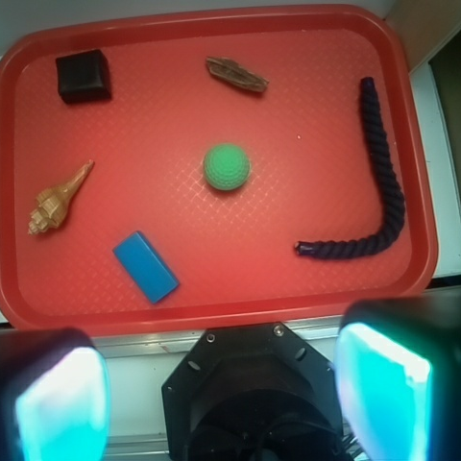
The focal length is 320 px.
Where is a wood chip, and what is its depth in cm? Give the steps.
Location: (236, 76)
Opposite edges: (206, 60), (265, 89)
Size in pixels = sqrt((265 - 206)^2 + (89 - 60)^2) = 66 px
Actual size: about 6.5 cm
Depth = focal length * actual size / size in pixels = 320 * 6.5 / 66 = 31.5 cm
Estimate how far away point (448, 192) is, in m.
0.307
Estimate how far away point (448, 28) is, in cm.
23.8
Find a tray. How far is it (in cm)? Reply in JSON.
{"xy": [223, 311], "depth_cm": 27.7}
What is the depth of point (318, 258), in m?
0.294
